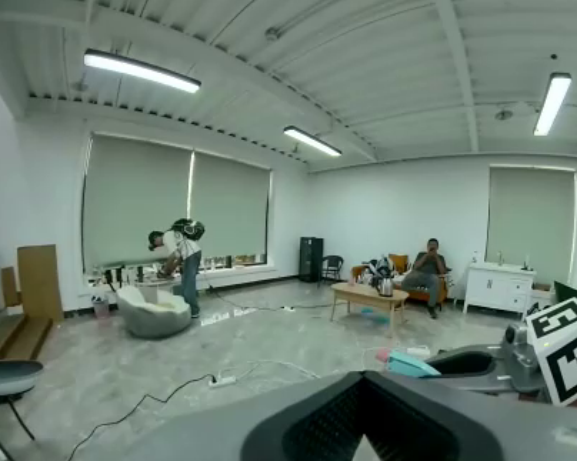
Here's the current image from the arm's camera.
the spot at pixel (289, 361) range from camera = 1.8 metres
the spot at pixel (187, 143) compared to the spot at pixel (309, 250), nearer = the spot at pixel (187, 143)
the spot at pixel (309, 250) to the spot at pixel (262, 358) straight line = 3.3 metres
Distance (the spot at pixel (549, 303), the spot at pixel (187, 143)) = 6.7 metres
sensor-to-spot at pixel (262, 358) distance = 1.8 metres
